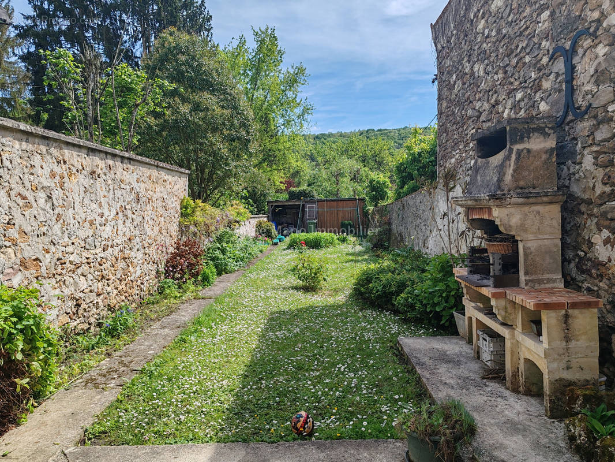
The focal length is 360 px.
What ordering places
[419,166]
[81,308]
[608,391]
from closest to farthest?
[608,391] → [81,308] → [419,166]

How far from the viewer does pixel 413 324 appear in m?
5.30

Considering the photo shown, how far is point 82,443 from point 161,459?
0.74 m

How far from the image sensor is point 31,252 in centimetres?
372

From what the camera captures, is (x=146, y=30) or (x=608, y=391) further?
(x=146, y=30)

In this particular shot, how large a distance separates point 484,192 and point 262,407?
296cm

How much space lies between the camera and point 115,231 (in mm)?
5594

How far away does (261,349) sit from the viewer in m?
4.74

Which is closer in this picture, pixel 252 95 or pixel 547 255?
pixel 547 255

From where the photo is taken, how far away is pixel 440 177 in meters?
6.77

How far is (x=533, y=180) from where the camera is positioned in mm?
3127

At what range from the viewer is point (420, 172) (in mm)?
12992

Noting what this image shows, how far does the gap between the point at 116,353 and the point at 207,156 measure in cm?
896

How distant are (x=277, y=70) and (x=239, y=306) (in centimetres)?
2124

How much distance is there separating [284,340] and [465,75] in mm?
4904

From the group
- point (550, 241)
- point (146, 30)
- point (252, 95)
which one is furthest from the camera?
point (252, 95)

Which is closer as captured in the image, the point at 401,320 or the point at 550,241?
the point at 550,241

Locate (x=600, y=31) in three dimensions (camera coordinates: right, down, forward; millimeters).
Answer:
(2234, -1521, 2760)

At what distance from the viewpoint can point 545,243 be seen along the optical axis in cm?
301

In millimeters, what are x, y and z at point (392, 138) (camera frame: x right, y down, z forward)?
(12481, -13497, 53062)

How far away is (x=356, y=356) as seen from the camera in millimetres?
4328

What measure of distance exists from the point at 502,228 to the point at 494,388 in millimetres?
1326

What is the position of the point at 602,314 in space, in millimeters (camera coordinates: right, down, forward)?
(2283, 646, 2805)
